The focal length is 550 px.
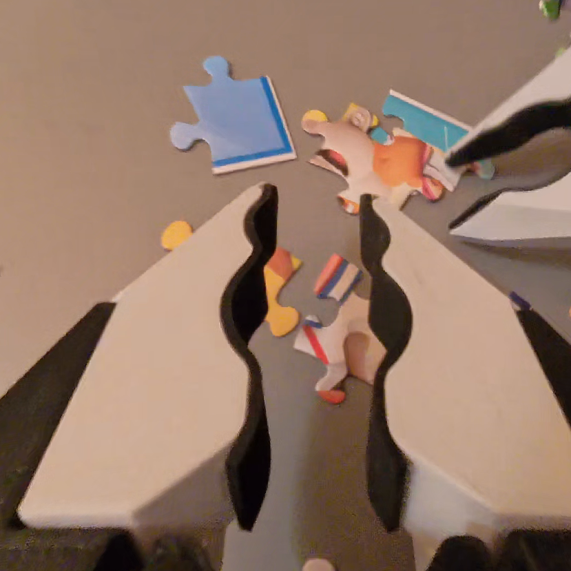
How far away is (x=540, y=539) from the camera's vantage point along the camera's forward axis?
0.202ft

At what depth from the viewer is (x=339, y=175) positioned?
207 mm

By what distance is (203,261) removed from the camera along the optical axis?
0.108 m

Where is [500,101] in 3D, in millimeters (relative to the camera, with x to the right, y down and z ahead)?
(93, -79, 226)

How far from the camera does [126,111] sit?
20.6cm

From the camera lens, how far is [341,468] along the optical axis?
17.5cm

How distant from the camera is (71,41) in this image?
8.37 inches

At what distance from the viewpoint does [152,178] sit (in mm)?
199

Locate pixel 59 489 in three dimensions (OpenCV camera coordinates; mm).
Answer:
(-26, 24, 70)

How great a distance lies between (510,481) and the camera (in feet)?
0.220

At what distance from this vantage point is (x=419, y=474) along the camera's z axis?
0.228 feet

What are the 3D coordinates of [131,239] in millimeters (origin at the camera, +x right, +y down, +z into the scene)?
(-50, -16, 191)
